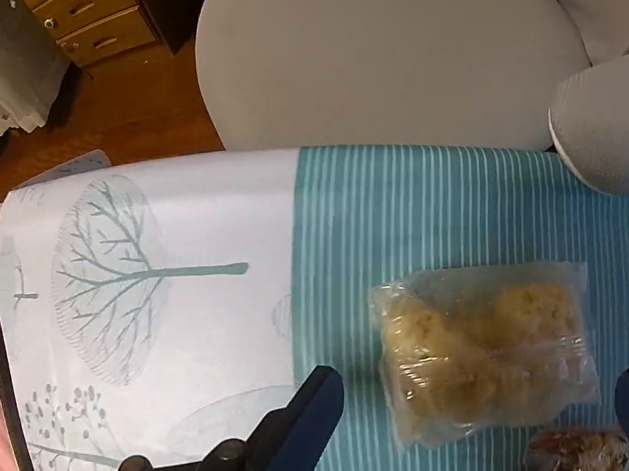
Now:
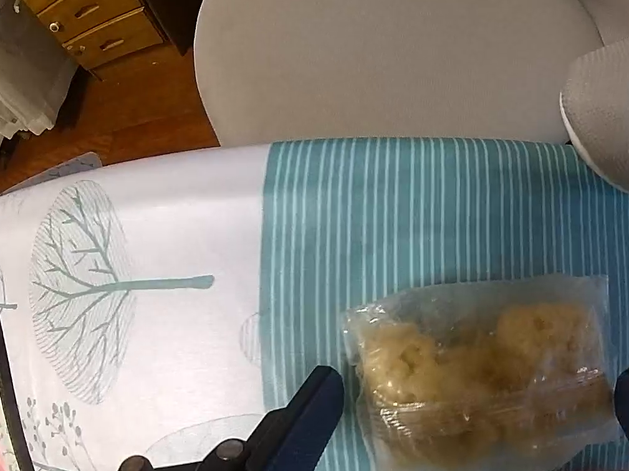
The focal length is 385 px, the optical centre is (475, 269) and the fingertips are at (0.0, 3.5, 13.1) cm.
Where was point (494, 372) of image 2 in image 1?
[492, 334]
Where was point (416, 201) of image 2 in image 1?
[427, 199]
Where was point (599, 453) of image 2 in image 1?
[583, 411]
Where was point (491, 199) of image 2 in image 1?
[489, 198]
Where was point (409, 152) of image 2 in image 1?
[421, 158]
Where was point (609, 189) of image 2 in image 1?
[588, 190]
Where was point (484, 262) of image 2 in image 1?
[484, 250]
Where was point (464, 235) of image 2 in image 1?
[467, 228]
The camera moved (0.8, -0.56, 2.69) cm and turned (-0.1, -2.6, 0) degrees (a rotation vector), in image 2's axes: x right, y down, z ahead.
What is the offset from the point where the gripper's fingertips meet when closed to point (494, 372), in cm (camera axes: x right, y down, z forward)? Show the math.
Match in image 1: (492, 334)
Lens distortion: small
Corrected for the turn = (492, 334) rotated by (0.1, 2.6, 0) degrees = (510, 334)
Parallax in y = 334 - 372 = -38 px
Pixels from centre = 334 - 269 = 65 px
Depth = (focal length * move down - pixels from centre * move ahead) / parallax = (385 * (-0.56) - 65 * 2.69) / (-38) = (-215.6 - 174.85) / (-38) = -390.45 / (-38) = 10.3 cm
Right of the camera = (x - centre x) * depth / focal length = (494 - 475) * 10.3 / 385 = 0.5 cm
Down from the camera = (y - centre y) * depth / focal length = (372 - 269) * 10.3 / 385 = 2.8 cm
From the fingertips = (right, down, depth) - fingertips = (0.5, 2.8, 10.3) - (0.0, 3.5, 13.1) = (0.5, -0.7, -2.8) cm
Between the fingers? maybe
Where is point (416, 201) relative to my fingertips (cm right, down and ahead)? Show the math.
Match in image 1: (427, 199)
Lens distortion: small
Corrected for the turn = (427, 199) rotated by (0.1, 2.6, 0) degrees = (445, 199)
Parallax in x = 445 - 416 = 29 px
Pixels from centre = 445 - 475 = -30 px
Depth = (focal length * move right - pixels from centre * move ahead) / parallax = (385 * 0.8 - (-30) * 2.69) / 29 = (308 - (-80.7)) / 29 = 388.7 / 29 = 13.4 cm
Right of the camera = (x - centre x) * depth / focal length = (416 - 475) * 13.4 / 385 = -2.1 cm
Down from the camera = (y - centre y) * depth / focal length = (201 - 269) * 13.4 / 385 = -2.4 cm
From the fingertips = (right, down, depth) - fingertips = (-2.1, -2.4, 13.4) - (0.0, 3.5, 13.1) = (-2.1, -5.9, 0.3) cm
Between the fingers? no
